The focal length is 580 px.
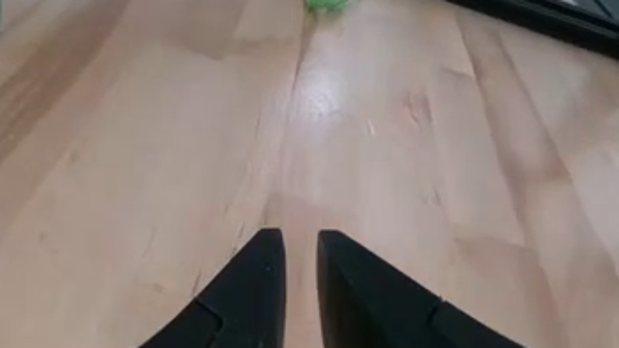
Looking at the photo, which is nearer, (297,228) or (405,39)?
(297,228)

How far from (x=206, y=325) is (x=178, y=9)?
34.9cm

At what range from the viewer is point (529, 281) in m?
0.281

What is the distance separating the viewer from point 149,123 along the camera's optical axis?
0.906ft

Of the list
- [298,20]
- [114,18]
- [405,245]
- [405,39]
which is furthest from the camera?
[405,39]

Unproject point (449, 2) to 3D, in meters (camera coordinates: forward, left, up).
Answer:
(0.585, -0.138, 0.171)

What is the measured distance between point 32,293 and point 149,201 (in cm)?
6.4

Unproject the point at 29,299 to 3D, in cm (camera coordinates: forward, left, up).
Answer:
(18.3, 9.3, -4.2)

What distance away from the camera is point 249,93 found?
32.9 cm

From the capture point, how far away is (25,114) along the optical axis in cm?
25.0

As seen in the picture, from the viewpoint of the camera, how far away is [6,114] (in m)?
0.246

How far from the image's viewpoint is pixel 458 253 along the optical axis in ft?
0.918

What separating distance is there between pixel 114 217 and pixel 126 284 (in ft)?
0.109

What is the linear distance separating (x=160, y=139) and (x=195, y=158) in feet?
0.066

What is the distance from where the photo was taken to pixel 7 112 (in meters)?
0.247

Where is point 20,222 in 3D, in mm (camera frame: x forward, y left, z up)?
(204, 108, -18)

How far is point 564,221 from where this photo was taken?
33.6 cm

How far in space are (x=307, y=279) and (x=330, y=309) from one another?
14.1 cm

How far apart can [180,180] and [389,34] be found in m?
0.271

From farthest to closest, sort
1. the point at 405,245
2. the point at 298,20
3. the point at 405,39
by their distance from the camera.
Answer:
the point at 405,39 → the point at 298,20 → the point at 405,245

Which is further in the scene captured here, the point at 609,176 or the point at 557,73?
the point at 557,73

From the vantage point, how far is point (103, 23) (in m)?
0.335

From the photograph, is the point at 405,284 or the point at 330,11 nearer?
the point at 405,284
